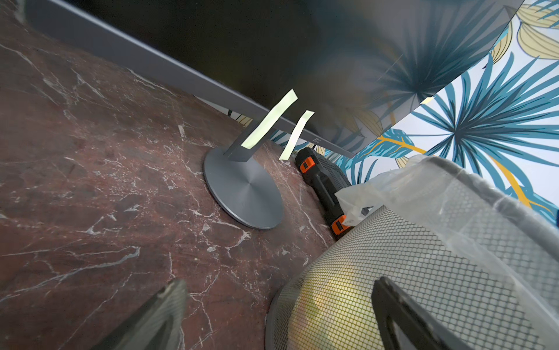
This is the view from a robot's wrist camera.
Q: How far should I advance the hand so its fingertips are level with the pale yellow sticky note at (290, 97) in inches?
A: approximately 6.1 in
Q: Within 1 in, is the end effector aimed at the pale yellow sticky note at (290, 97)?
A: no
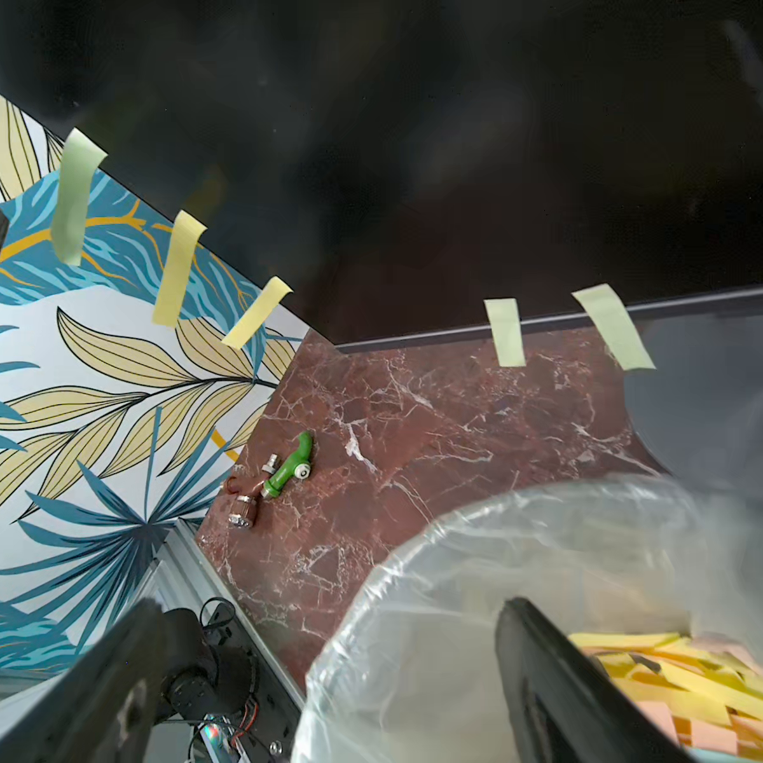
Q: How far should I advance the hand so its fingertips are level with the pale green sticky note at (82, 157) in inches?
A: approximately 8.4 in
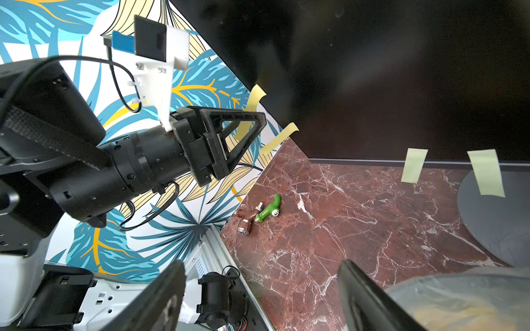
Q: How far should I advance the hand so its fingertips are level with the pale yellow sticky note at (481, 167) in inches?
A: approximately 4.9 in
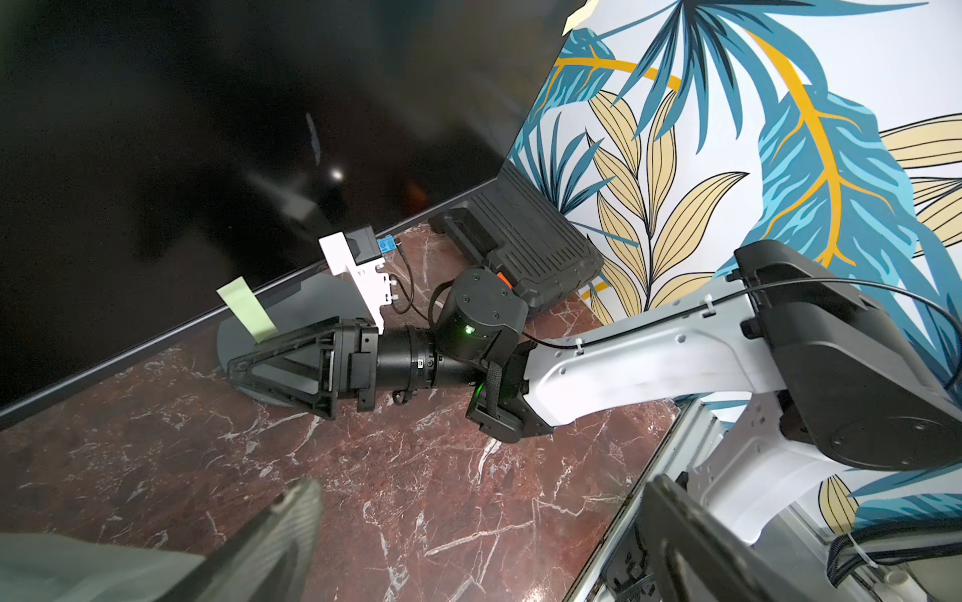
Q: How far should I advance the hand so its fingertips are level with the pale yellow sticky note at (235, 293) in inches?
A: approximately 6.8 in
